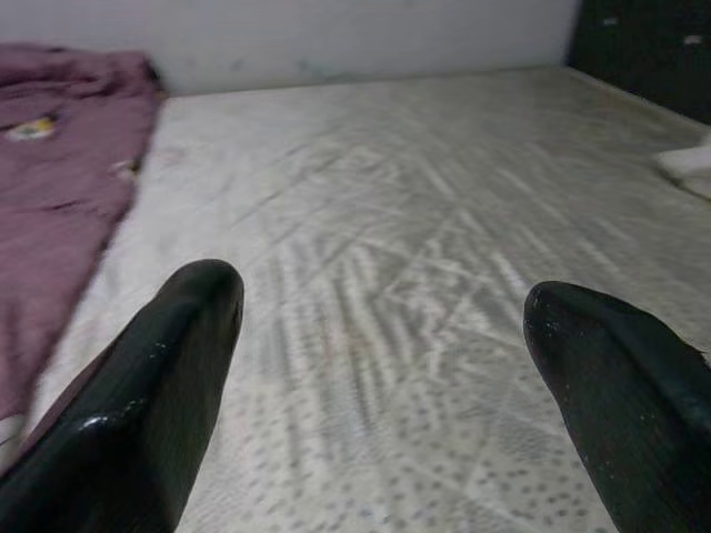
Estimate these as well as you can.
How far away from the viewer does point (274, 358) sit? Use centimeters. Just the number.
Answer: 50.4
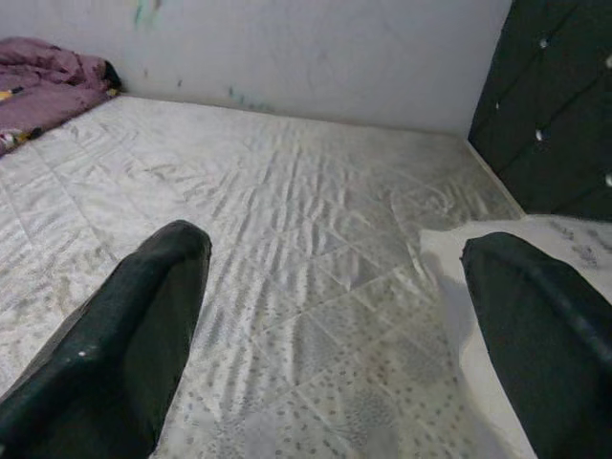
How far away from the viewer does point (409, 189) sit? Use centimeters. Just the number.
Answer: 96.8
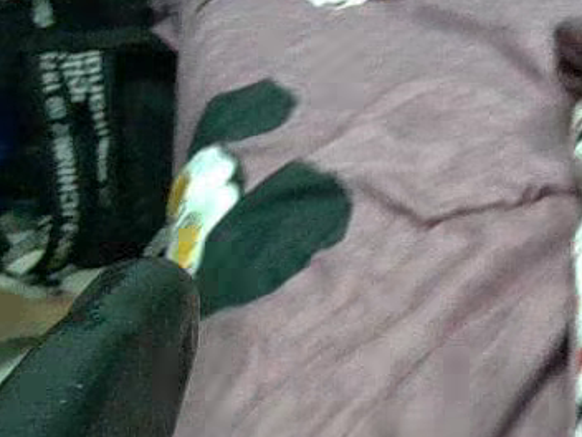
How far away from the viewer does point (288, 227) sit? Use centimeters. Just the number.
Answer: 33.9
